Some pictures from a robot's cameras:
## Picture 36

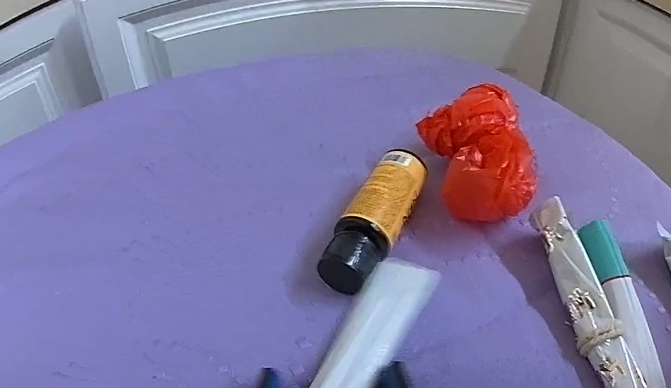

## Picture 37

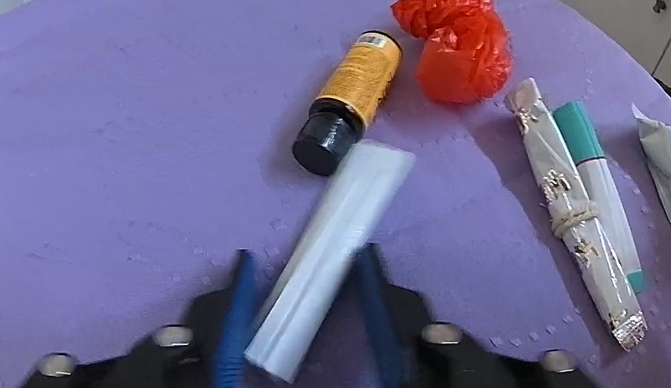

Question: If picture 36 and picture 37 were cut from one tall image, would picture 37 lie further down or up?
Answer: down

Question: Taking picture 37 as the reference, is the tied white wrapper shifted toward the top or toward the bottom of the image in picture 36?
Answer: toward the bottom

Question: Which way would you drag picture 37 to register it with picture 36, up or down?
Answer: down

